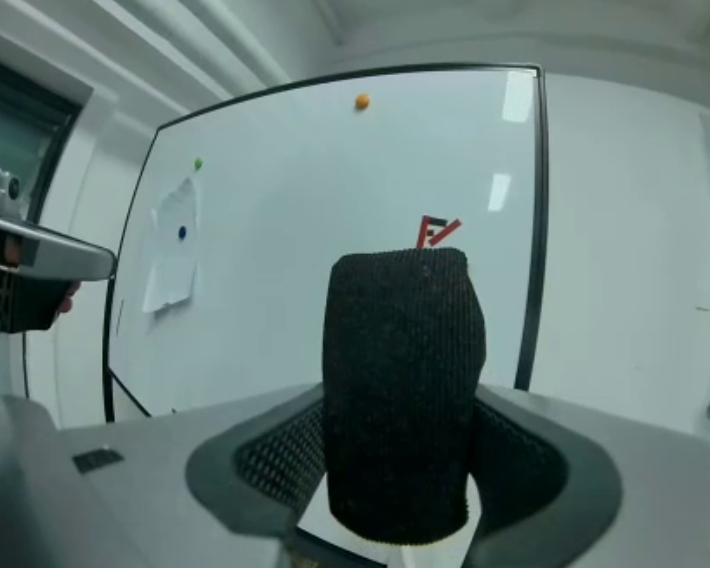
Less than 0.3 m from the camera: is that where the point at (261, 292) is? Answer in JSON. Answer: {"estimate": false}
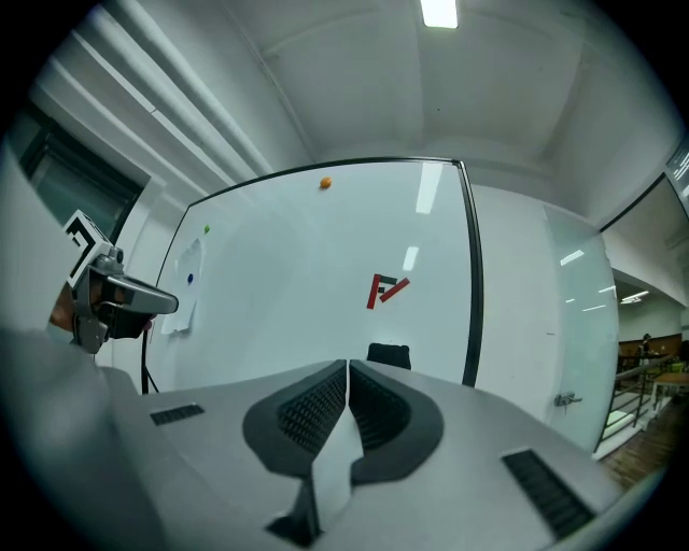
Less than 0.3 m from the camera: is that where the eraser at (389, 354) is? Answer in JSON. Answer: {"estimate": true}
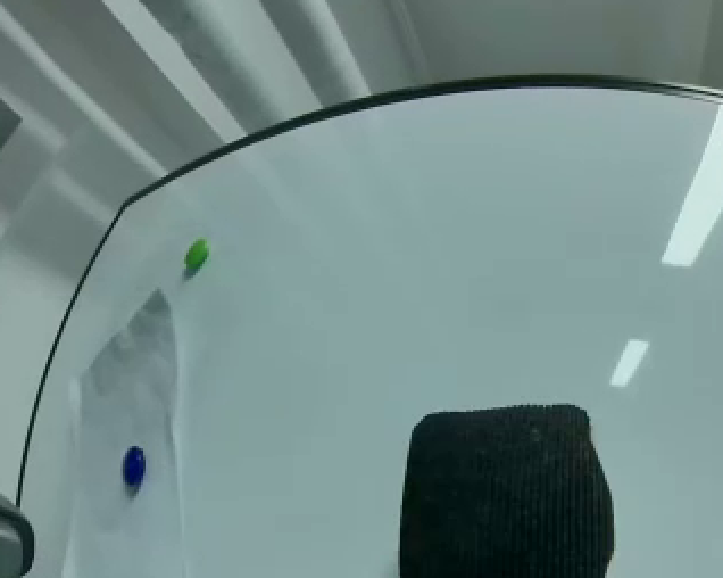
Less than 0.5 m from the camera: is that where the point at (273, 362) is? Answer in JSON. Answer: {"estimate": true}
